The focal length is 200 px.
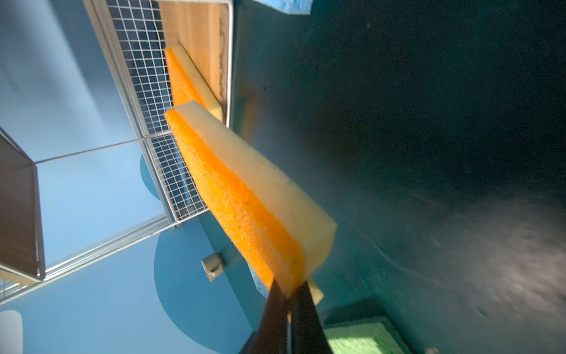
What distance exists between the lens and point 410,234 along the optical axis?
4.13 inches

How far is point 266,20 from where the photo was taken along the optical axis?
0.459ft

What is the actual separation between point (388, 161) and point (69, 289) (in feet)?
3.173

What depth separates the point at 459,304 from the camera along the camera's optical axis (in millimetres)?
97

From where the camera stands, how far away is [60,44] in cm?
35.6

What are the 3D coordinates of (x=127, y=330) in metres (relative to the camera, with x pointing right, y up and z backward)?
(-0.465, -0.469, -0.590)

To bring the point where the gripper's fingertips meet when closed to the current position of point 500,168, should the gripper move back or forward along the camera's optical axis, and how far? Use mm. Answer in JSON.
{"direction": "back", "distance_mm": 24}

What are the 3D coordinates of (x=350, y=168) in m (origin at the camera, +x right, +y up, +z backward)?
(0.041, -0.004, -0.122)

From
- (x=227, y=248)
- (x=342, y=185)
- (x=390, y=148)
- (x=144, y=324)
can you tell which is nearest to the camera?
(x=390, y=148)

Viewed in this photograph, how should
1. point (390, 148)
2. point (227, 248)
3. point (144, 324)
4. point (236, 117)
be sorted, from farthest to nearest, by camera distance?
1. point (144, 324)
2. point (227, 248)
3. point (236, 117)
4. point (390, 148)

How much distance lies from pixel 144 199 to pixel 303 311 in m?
0.814

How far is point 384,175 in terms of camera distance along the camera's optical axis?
0.348 feet

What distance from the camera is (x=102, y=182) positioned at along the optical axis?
570 mm

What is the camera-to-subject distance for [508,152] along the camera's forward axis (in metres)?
0.068

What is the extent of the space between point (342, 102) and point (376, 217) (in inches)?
2.61

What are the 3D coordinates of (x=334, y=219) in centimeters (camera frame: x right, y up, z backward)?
(3.8, -4.0, -14.8)

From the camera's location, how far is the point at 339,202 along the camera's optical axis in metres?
0.139

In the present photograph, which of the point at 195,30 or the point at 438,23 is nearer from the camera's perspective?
the point at 438,23

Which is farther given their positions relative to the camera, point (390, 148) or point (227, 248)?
point (227, 248)

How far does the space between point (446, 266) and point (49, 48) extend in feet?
1.984

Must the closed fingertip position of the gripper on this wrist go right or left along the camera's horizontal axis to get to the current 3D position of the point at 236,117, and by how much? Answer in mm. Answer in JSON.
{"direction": "left", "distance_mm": 54}

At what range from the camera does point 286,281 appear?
2.87 inches

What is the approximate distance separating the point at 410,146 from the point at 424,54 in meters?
0.036

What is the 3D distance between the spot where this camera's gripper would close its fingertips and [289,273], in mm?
27

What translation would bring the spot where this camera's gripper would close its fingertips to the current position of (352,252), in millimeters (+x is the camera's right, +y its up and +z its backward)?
(51, -12, -50)

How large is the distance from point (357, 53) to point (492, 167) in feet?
0.229

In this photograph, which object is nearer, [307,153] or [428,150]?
[428,150]
